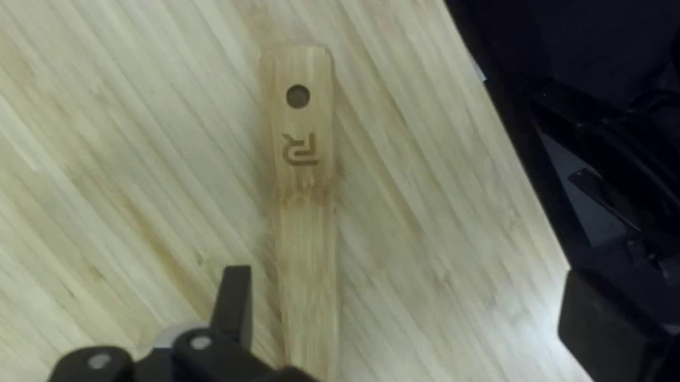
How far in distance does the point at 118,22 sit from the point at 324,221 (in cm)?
9.6

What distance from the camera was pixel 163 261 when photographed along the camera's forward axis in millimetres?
216

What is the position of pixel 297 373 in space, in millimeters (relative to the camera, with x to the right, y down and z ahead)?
(-7, 31, 95)

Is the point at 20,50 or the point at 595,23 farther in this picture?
the point at 595,23

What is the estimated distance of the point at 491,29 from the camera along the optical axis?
1019 millimetres

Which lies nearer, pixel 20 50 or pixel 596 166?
pixel 20 50

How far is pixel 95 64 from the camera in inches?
7.47

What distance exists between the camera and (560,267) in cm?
22.3

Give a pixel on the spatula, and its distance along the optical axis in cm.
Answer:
(305, 223), 20.3 cm

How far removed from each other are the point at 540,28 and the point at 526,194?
0.904 m

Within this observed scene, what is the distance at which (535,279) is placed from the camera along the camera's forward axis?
22.4 cm

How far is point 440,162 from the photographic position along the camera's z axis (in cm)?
20.6

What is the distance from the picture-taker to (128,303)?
22.2 centimetres

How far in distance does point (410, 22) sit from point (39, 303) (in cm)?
17.8

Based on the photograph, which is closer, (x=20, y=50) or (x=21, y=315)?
(x=20, y=50)

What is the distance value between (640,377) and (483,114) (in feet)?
0.328

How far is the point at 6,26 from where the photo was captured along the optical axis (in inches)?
7.25

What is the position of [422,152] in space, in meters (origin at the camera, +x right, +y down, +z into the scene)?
(0.029, -0.014, 0.204)
